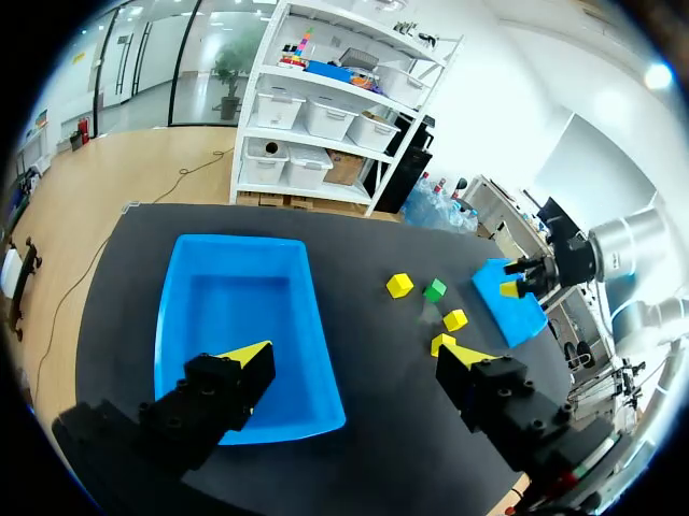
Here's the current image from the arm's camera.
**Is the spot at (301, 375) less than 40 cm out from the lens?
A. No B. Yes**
B. Yes

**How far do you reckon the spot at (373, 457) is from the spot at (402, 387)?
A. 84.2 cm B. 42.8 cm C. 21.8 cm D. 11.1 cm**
D. 11.1 cm

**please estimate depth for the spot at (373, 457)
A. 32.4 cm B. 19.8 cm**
B. 19.8 cm

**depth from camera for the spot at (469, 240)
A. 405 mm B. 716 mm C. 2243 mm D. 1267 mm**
B. 716 mm

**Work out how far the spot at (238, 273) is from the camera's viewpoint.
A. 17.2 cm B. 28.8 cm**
B. 28.8 cm

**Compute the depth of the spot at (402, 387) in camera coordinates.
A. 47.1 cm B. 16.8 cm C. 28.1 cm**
C. 28.1 cm

